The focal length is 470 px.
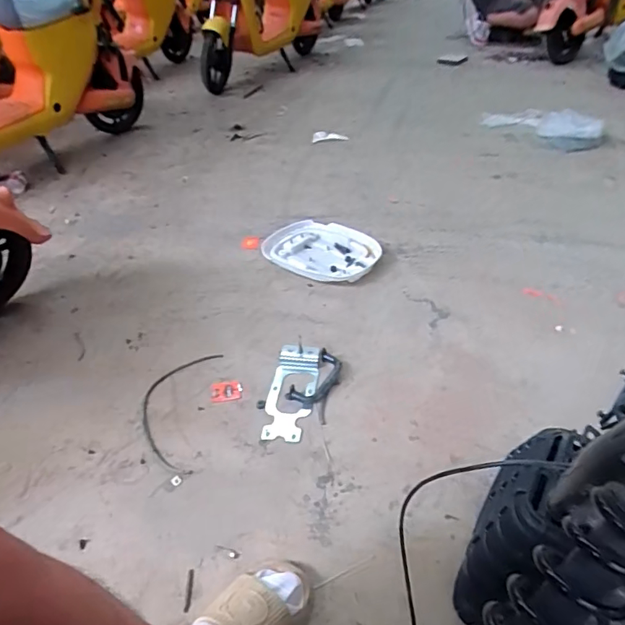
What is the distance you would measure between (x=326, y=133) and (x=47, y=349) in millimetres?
1671

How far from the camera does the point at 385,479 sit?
883 millimetres

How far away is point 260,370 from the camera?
3.694 feet

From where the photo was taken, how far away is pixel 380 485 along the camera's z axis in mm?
873

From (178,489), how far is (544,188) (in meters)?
1.550

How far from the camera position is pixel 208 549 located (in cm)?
80.5

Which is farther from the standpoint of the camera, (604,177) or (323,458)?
(604,177)

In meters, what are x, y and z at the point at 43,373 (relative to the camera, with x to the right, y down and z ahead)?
(-0.652, 0.148, 1.151)

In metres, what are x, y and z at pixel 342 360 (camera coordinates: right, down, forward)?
(0.072, 0.115, 1.141)

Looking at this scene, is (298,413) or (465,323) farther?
(465,323)

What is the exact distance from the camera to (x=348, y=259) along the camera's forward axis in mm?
1469

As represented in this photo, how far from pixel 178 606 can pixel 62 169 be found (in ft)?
5.947

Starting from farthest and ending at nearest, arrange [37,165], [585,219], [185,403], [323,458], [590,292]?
[37,165] > [585,219] > [590,292] > [185,403] > [323,458]

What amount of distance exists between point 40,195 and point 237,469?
5.179 feet

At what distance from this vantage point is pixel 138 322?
1.253 metres

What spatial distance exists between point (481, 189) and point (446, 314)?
726 millimetres

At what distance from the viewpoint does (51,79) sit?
1806 millimetres

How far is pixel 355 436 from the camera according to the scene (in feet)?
3.176

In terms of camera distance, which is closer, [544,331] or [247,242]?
[544,331]

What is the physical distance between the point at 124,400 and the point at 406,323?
71.1cm

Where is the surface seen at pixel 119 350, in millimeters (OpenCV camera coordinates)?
(-484, 95, 1189)

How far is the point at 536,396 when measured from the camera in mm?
1024

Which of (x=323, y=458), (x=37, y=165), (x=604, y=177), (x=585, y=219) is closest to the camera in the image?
(x=323, y=458)
